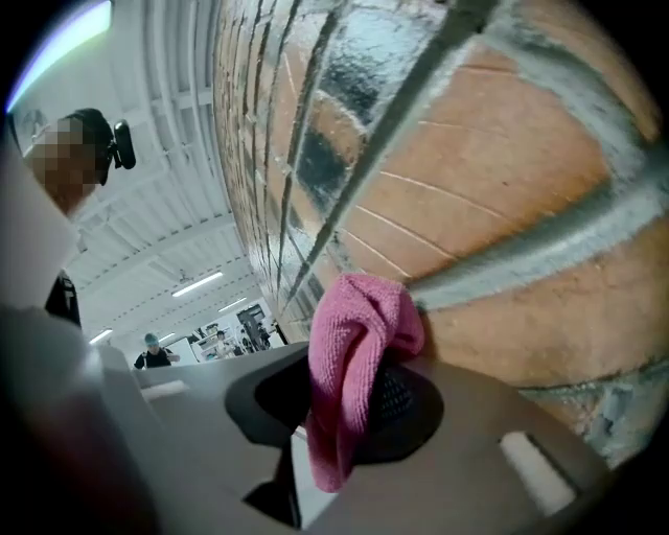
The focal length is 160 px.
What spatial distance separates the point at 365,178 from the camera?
0.066m

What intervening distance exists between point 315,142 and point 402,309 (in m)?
0.109

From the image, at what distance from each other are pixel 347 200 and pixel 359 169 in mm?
18

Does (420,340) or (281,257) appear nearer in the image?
(420,340)

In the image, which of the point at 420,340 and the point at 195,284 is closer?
the point at 420,340

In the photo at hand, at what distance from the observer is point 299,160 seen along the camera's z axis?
0.102m

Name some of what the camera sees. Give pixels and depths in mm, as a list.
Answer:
- cloth [355,324]: 74 mm

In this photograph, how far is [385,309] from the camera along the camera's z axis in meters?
0.076

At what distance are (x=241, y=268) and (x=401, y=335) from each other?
489.2cm

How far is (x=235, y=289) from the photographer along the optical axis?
4706 mm

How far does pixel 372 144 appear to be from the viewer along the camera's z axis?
0.180ft

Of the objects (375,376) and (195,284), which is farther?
(195,284)

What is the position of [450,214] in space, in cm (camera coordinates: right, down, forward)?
(3.8, -1.7, 4.4)

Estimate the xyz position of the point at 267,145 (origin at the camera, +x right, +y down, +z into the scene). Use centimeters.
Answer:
(-7.3, -12.7, 13.8)

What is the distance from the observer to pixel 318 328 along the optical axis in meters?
0.078

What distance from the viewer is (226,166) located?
2.057 ft

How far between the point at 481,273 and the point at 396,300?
1.64 inches

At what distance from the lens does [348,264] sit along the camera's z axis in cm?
10.7
